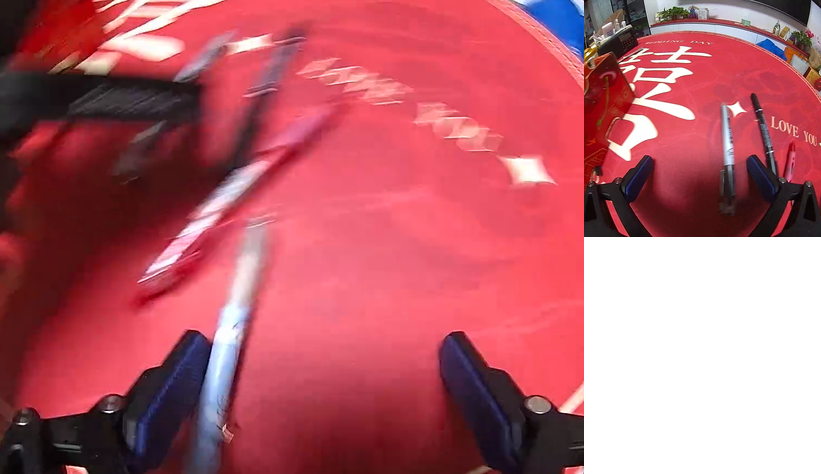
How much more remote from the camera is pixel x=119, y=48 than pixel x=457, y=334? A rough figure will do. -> approximately 131 millimeters
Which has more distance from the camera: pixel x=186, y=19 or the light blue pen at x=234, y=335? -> pixel x=186, y=19
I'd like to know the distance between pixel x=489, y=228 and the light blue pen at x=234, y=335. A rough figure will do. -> approximately 117 millimeters
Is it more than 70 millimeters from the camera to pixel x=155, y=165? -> yes
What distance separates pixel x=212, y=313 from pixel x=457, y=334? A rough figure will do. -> approximately 91 millimeters
